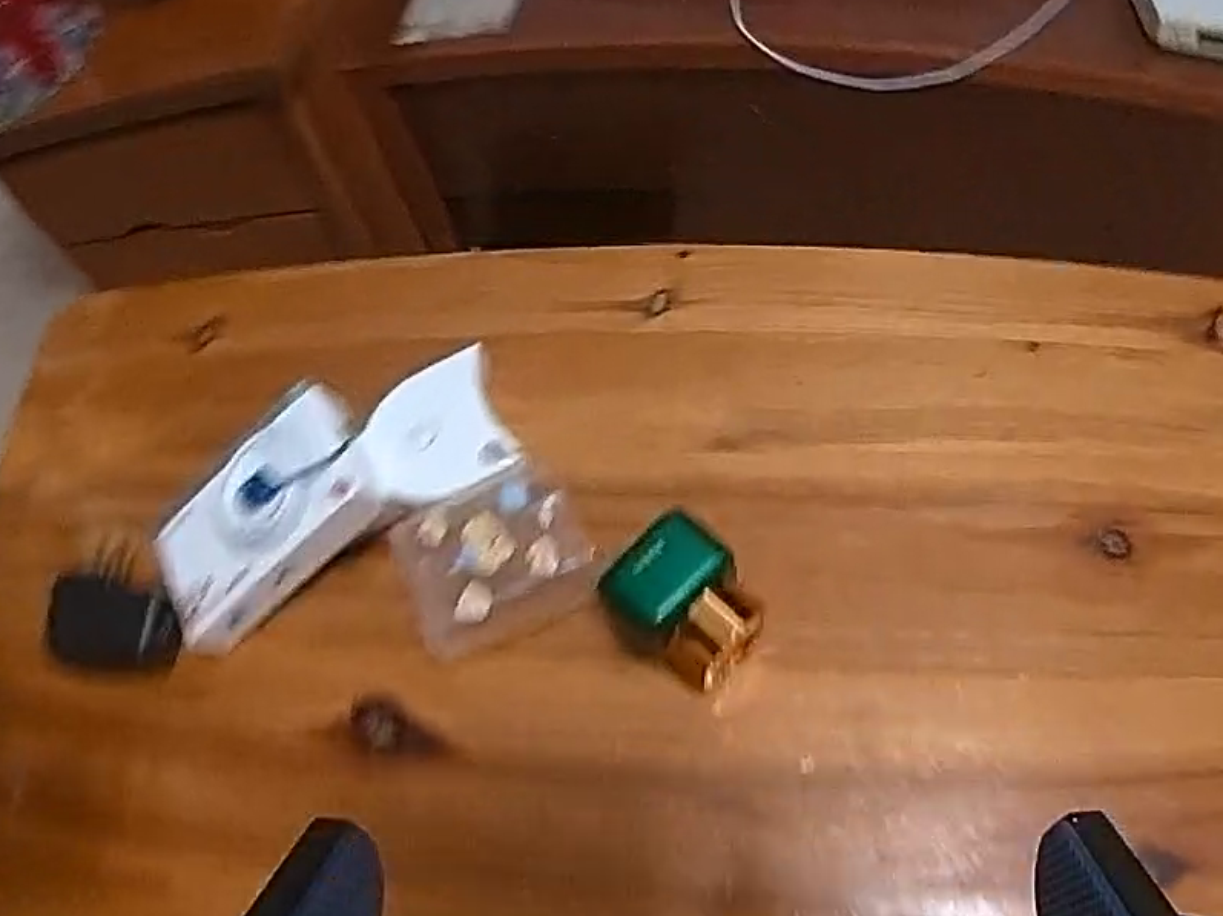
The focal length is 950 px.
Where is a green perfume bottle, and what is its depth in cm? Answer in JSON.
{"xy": [677, 597], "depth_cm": 27.1}
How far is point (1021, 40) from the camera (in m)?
0.788
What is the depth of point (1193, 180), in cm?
88.1
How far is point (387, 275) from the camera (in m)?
0.364
